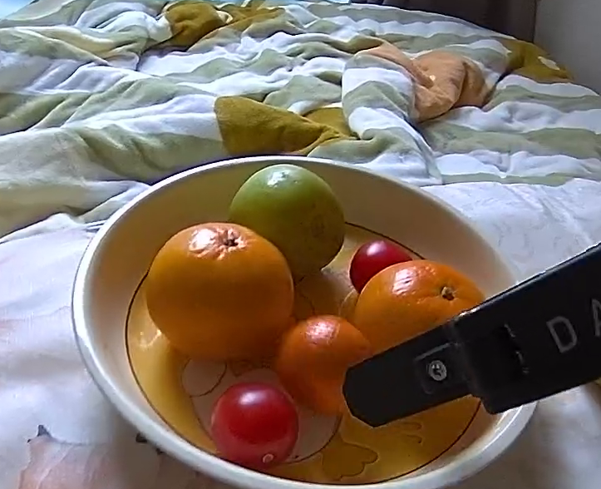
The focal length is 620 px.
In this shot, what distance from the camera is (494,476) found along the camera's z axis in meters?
0.226

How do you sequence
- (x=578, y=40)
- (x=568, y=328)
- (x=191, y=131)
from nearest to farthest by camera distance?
(x=568, y=328)
(x=191, y=131)
(x=578, y=40)

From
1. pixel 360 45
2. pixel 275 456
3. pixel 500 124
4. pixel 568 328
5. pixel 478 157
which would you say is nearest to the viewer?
pixel 568 328

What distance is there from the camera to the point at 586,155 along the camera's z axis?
0.873m

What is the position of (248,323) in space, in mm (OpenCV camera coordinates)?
(-19, 29, 225)

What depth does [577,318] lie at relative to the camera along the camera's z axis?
0.321ft

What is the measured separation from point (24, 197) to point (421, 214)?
45.1cm

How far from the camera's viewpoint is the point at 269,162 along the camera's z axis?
31.9cm

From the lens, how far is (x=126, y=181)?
2.178 ft

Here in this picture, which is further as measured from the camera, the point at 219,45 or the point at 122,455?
the point at 219,45

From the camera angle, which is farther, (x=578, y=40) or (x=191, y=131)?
(x=578, y=40)

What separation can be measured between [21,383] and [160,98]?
569 mm

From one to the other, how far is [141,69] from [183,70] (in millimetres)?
68

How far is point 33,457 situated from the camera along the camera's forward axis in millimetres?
203

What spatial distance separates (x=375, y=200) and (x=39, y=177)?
16.93 inches

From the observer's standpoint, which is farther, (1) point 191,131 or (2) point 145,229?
(1) point 191,131

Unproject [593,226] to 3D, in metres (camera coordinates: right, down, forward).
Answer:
(0.196, -0.022, 0.384)

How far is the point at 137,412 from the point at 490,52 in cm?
107.4

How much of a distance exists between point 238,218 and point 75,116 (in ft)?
1.843

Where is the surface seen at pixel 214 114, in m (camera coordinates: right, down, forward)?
(-0.093, -0.153, 0.707)

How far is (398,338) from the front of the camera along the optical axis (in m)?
0.224

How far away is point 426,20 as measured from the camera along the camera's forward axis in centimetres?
126.0

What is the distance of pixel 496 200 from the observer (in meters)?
0.391
